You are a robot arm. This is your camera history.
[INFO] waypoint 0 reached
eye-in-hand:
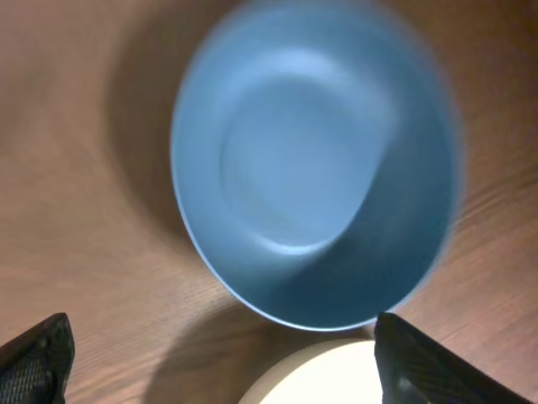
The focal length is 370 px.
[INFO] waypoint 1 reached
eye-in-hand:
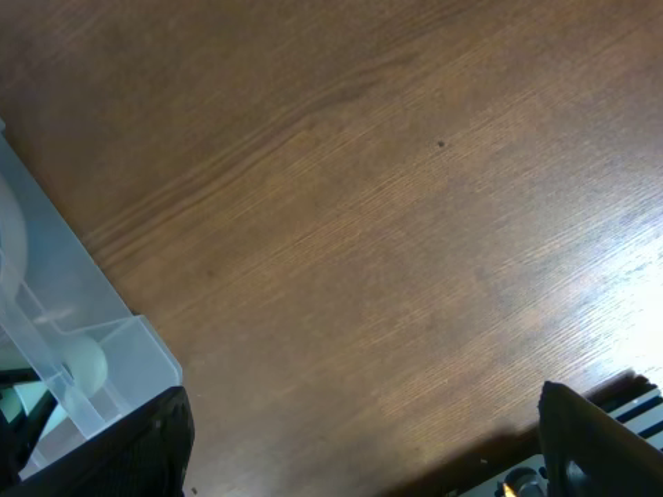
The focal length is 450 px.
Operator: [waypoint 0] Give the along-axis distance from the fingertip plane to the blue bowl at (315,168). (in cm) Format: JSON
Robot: {"estimate_cm": 18.8}
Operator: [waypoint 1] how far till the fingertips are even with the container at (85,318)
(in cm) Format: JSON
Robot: {"estimate_cm": 26.5}
